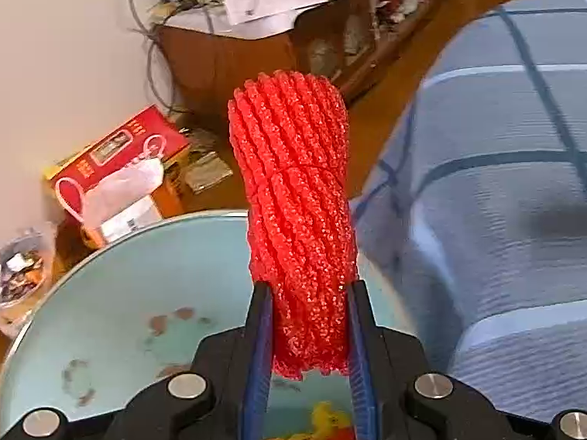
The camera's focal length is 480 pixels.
Before I do anything, I need to know how wide the red scrap near (288, 118) is. Measure in cm.
=> 2.9 centimeters.
Please compute the straight-line distance between the blue checked bedspread near (559, 269) and the red scrap near (288, 118). Measure in cm.
=> 13.5 centimeters.
Which is the closer of the two, the blue checked bedspread or the red scrap near (288, 118)?
=> The red scrap.
